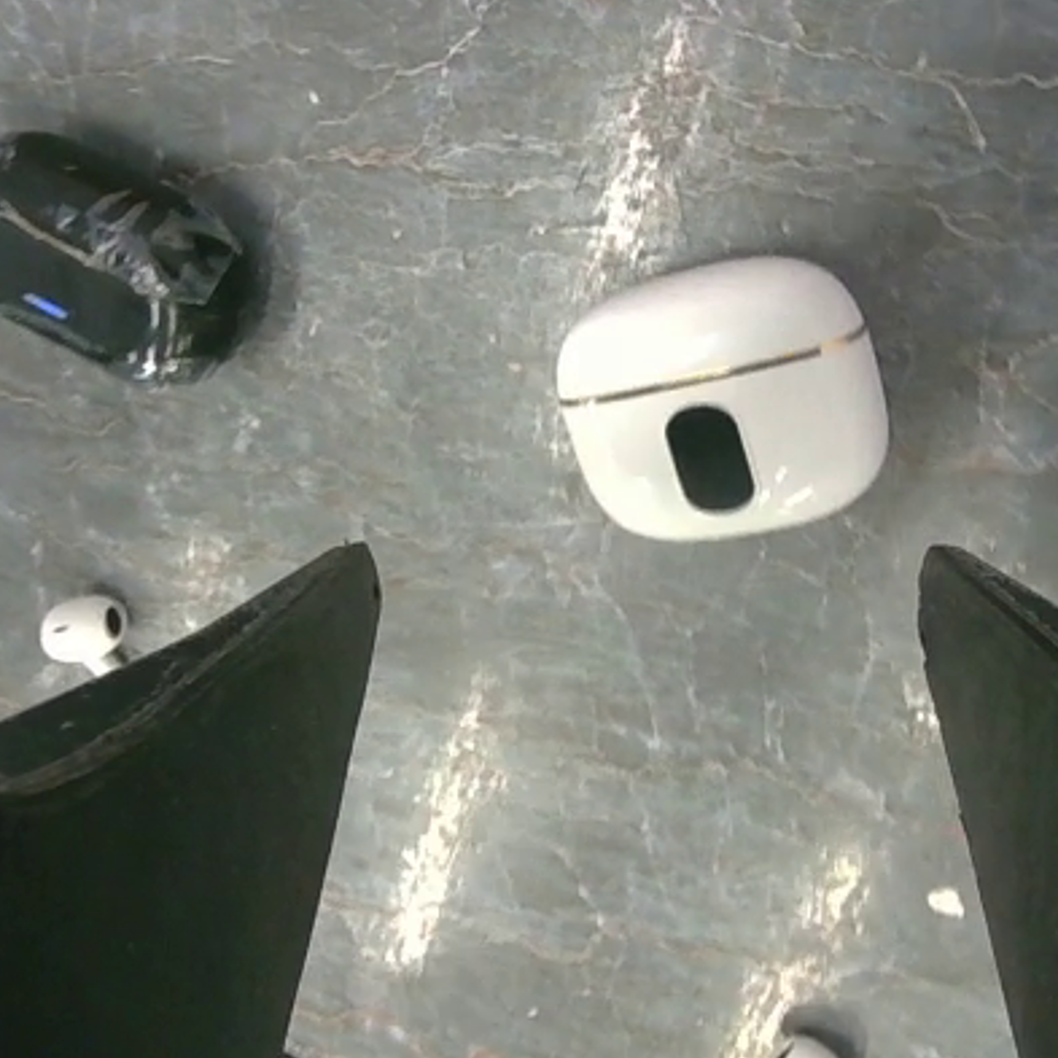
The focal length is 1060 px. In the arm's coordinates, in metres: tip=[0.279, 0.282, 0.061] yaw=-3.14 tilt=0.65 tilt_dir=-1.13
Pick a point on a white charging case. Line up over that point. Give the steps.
White charging case: at (722, 397)
Where the gripper would land: (696, 510)
Offset right in the picture ≈ 0.005 m
Offset up in the picture ≈ 0.020 m
Picture right, in the arm's axes = (cos(yaw), sin(yaw)) = (cos(-3.14), sin(-3.14)) = (-1.000, -0.002)
Picture up, in the arm's axes = (-sin(yaw), cos(yaw)) = (0.002, -1.000)
Move = offset right × picture right + offset up × picture up = 0.005 × (-1.000, -0.002) + 0.020 × (0.002, -1.000) = (-0.005, -0.020) m
Goal = tip + move = (0.279, 0.282) + (-0.005, -0.020) = (0.274, 0.262) m
Length of the move = √((-0.005)² + (-0.020)²) = 0.021 m
Lined up before the move (within 0.02 m)? 0.021 ≥ 0.02, so no
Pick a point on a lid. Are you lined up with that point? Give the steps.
Lid: at (728, 316)
Where the gripper would land: (696, 510)
Offset right in the picture ≈ 0.005 m
Offset up in the picture ≈ 0.032 m
Picture right, in the arm's axes = (cos(yaw), sin(yaw)) = (cos(-3.14), sin(-3.14)) = (-1.000, -0.002)
Picture up, in the arm's axes = (-sin(yaw), cos(yaw)) = (0.002, -1.000)
Move = offset right × picture right + offset up × picture up = 0.005 × (-1.000, -0.002) + 0.032 × (0.002, -1.000) = (-0.005, -0.032) m
Goal = tip + move = (0.279, 0.282) + (-0.005, -0.032) = (0.274, 0.250) m
Length of the move = √((-0.005)² + (-0.032)²) = 0.032 m
Lined up (within 0.02 m)? 0.032 ≥ 0.02, so no
